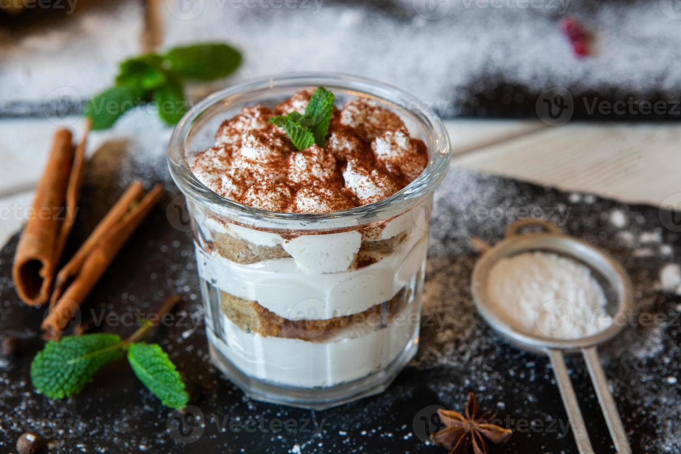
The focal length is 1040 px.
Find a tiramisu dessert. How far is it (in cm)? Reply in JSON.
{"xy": [322, 269], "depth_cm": 28.9}
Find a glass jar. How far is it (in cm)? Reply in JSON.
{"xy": [310, 263], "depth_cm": 28.8}
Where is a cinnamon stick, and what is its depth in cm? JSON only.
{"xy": [49, 220], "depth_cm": 38.3}
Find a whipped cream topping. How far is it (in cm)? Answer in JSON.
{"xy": [316, 168], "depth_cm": 29.9}
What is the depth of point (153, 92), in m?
0.48
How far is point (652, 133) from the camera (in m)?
0.48
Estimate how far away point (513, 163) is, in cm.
45.7
